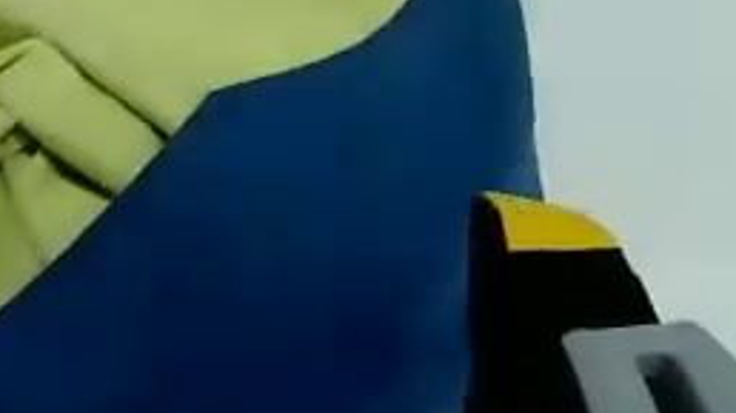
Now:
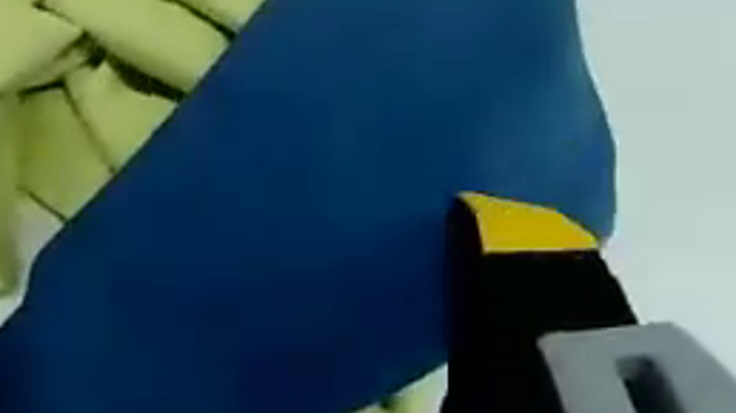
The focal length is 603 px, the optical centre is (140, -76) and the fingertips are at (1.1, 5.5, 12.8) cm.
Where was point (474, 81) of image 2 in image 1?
[427, 185]
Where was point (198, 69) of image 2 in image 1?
[131, 170]
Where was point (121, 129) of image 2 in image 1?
[52, 225]
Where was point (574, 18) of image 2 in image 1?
[531, 131]
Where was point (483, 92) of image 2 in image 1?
[435, 196]
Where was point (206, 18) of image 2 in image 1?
[142, 117]
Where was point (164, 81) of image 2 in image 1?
[95, 180]
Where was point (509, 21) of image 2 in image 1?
[463, 126]
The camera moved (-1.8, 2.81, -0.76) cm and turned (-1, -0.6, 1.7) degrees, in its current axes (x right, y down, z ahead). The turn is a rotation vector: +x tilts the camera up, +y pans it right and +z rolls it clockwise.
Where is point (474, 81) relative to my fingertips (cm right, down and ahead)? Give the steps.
In image 1: (427, 185)
Lens distortion: too large to triangulate
Estimated depth ≈ 14.7 cm
Right of the camera ≈ 9.4 cm
Down from the camera ≈ 4.4 cm
From the fingertips = (right, down, depth) - fingertips = (9.4, 4.4, 14.7) - (1.1, 5.5, 12.8) = (8.3, -1.1, 1.9) cm
If I closed now, would that point be between the fingertips? no
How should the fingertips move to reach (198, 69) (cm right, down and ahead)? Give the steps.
In image 1: (131, 170)
Lens distortion: too large to triangulate
Estimated depth ≈ 18.5 cm
Right of the camera ≈ 1.8 cm
Down from the camera ≈ 4.6 cm
From the fingertips = (right, down, depth) - fingertips = (1.8, 4.6, 18.5) - (1.1, 5.5, 12.8) = (0.7, -0.9, 5.7) cm
If I closed now, would that point be between the fingertips? no
